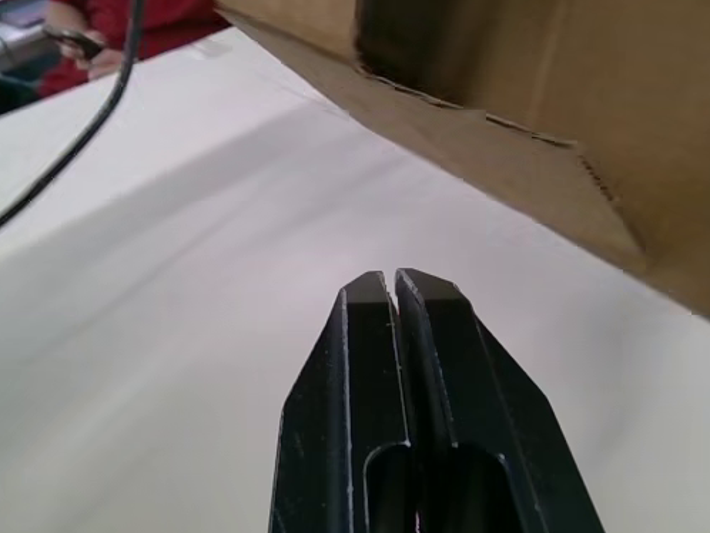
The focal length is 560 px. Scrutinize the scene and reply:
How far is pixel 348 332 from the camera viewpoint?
0.073 m

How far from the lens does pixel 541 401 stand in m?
0.066

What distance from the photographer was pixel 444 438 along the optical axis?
6.2 cm

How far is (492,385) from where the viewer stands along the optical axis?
0.066 meters

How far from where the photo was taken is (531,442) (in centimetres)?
6.2

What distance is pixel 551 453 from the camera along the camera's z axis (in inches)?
2.43

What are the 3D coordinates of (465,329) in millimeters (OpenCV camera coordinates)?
(14, 8, 73)

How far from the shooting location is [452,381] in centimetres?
6.6

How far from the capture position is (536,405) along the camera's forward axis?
0.066 meters

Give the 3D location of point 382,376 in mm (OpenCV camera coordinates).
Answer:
(3, 13, 67)

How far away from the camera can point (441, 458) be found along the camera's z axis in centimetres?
6.2
